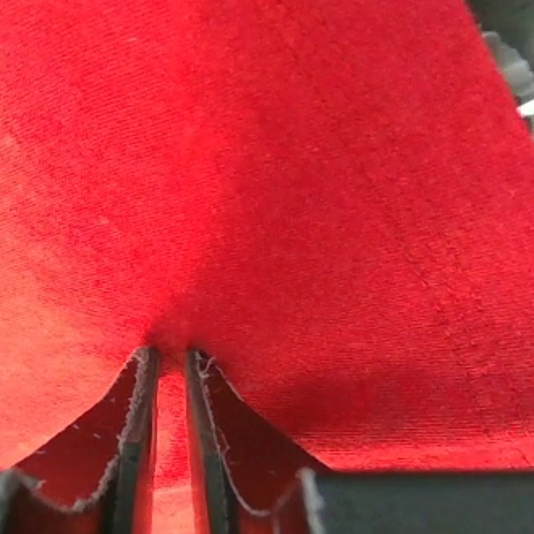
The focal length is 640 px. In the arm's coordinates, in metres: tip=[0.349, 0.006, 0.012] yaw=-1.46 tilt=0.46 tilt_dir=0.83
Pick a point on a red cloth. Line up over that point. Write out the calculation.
Red cloth: pixel (209, 117)
Going straight down, the gripper lands at: (170, 364)
Gap right in the image ≈ 0.010 m
Gap up in the image ≈ 0.059 m
Image right, in the arm's axes = (cos(yaw), sin(yaw)) = (cos(-1.46), sin(-1.46)) = (0.111, -0.994)
Image up, in the arm's axes = (-sin(yaw), cos(yaw)) = (0.994, 0.111)
Move = gap right × image right + gap up × image up = 0.010 × (0.111, -0.994) + 0.059 × (0.994, 0.111) = (0.060, -0.003) m
New position = tip + move = (0.349, 0.006) + (0.060, -0.003) = (0.409, 0.003) m
Length of the move = √(0.060² + (-0.003)²) = 0.060 m
Lined up before moving (within 0.02 m)? 0.060 ≥ 0.02, so no
